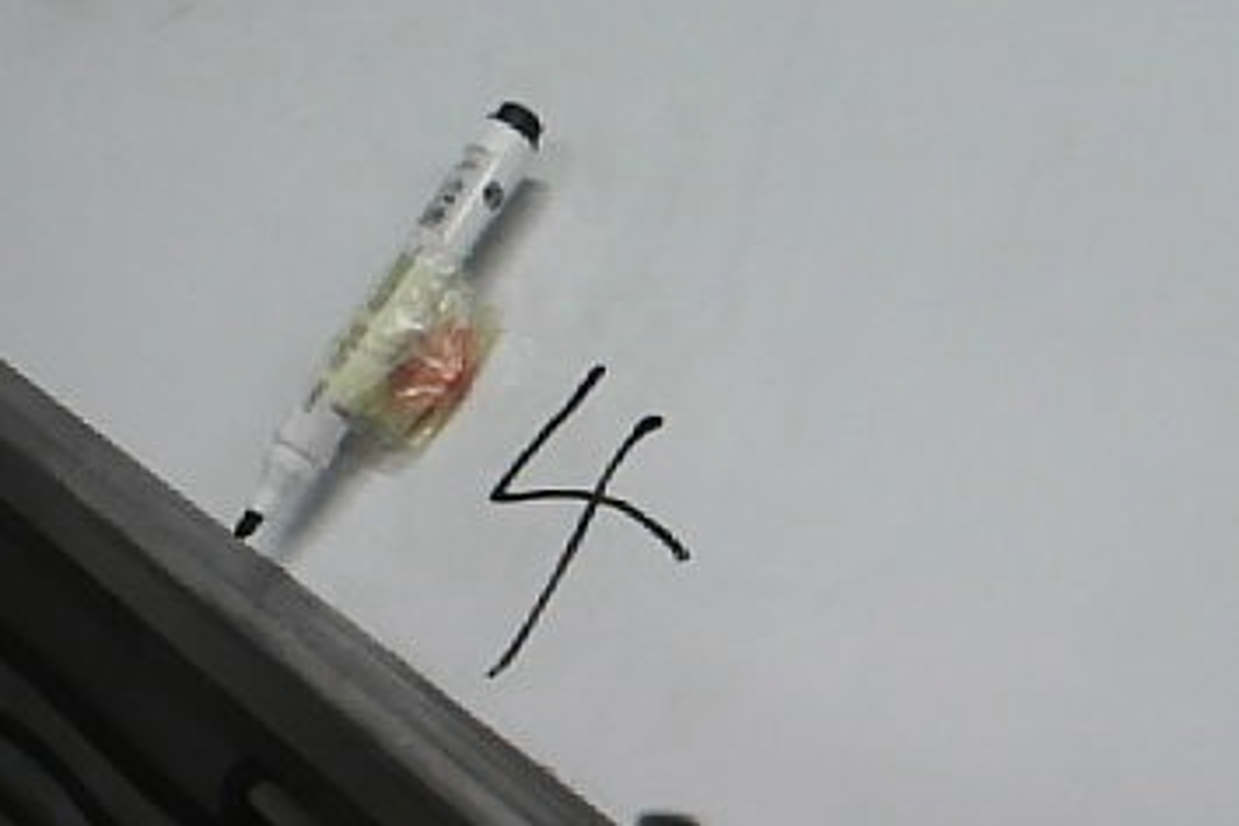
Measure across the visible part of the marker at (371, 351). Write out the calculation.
Physical size ≈ 12.9 cm
Edge pixels: (254, 530), (527, 114)
Size in the image = sqrt((527 - 254)^2 + (530 - 114)^2) = 498 px
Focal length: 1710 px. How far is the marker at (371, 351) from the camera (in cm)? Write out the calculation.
Depth = focal length * physical size / size in the image = 1710 * 12.9 / 498 = 44.3 cm
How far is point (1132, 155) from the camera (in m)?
0.374
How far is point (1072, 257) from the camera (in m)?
0.370
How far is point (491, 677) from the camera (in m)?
0.388
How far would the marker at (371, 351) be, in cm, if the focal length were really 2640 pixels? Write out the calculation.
Depth = focal length * physical size / size in the image = 2640 * 12.9 / 498 = 68.4 cm
